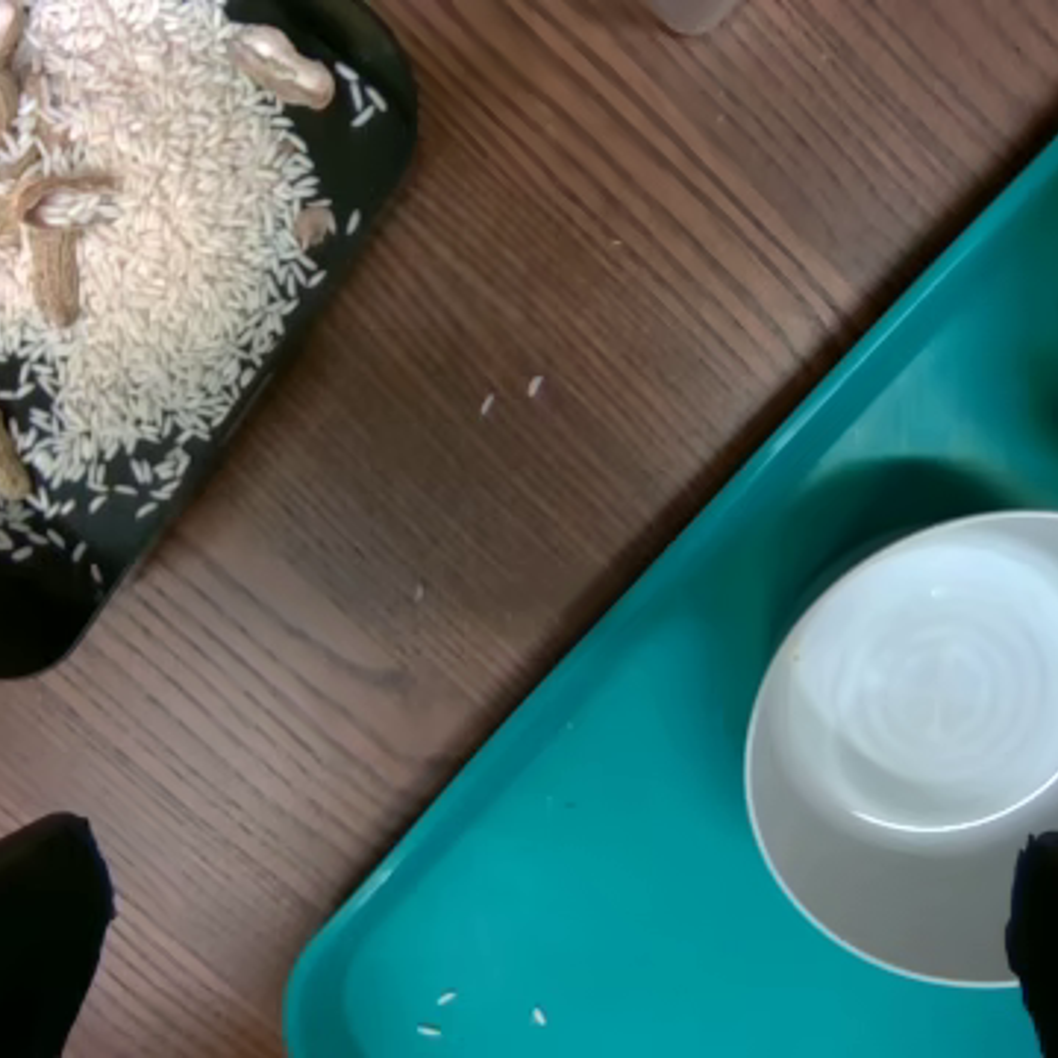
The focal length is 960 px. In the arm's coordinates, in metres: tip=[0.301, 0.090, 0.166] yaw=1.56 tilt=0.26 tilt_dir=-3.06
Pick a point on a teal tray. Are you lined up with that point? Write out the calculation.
Teal tray: pixel (574, 900)
Spot straight below the gripper: (574, 528)
Gap right in the picture ≈ 0.001 m
Gap up in the picture ≈ -0.114 m
Picture right, in the arm's axes = (cos(yaw), sin(yaw)) = (cos(1.56), sin(1.56)) = (0.011, 1.000)
Picture up, in the arm's axes = (-sin(yaw), cos(yaw)) = (-1.000, 0.011)
Move = gap right × picture right + gap up × picture up = 0.001 × (0.011, 1.000) + (-0.114) × (-1.000, 0.011) = (0.114, 0.000) m
Target = tip + move = (0.301, 0.090) + (0.114, 0.000) = (0.415, 0.090) m
Distance to move = √(0.114² + 0.000²) = 0.114 m
Lined up (within 0.02 m)? 0.114 ≥ 0.02, so no
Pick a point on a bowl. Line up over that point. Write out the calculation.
Bowl: pixel (1012, 695)
Spot straight below the gripper: (574, 528)
Gap right in the picture ≈ 0.121 m
Gap up in the picture ≈ -0.044 m
Picture right, in the arm's axes = (cos(yaw), sin(yaw)) = (cos(1.56), sin(1.56)) = (0.011, 1.000)
Picture up, in the arm's axes = (-sin(yaw), cos(yaw)) = (-1.000, 0.011)
Move = gap right × picture right + gap up × picture up = 0.121 × (0.011, 1.000) + (-0.044) × (-1.000, 0.011) = (0.045, 0.121) m
Target = tip + move = (0.301, 0.090) + (0.045, 0.121) = (0.346, 0.211) m
Distance to move = √(0.045² + 0.121²) = 0.129 m
Already lined up (within 0.02 m)? 0.129 ≥ 0.02, so no
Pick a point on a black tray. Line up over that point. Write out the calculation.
Black tray: pixel (1, 615)
Spot straight below the gripper: (574, 528)
Gap right in the picture ≈ -0.158 m
Gap up in the picture ≈ -0.024 m
Picture right, in the arm's axes = (cos(yaw), sin(yaw)) = (cos(1.56), sin(1.56)) = (0.011, 1.000)
Picture up, in the arm's axes = (-sin(yaw), cos(yaw)) = (-1.000, 0.011)
Move = gap right × picture right + gap up × picture up = -0.158 × (0.011, 1.000) + (-0.024) × (-1.000, 0.011) = (0.022, -0.158) m
Target = tip + move = (0.301, 0.090) + (0.022, -0.158) = (0.323, -0.068) m
Distance to move = √(0.022² + (-0.158)²) = 0.160 m
Already lined up (within 0.02 m)? 0.160 ≥ 0.02, so no
